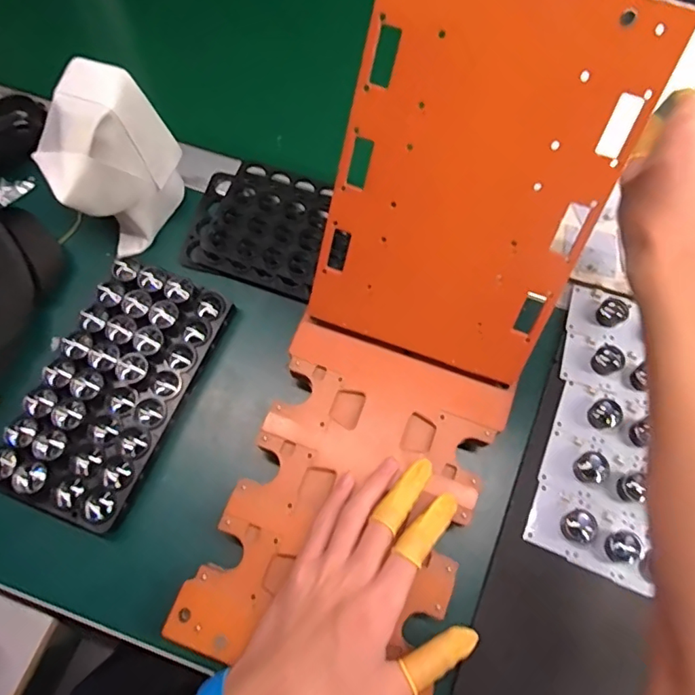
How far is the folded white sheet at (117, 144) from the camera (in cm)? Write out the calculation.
Opposite edges: (54, 88), (179, 206)
Actual span ≈ 13.3 cm
Span in pixels = √((179 - 54)² + (206 - 88)²) = 172 px
Focal length ≈ 510 px
Distance from the camera = focal length × actual span / span in pixels = 510 × 13.3 / 172 = 39.4 cm
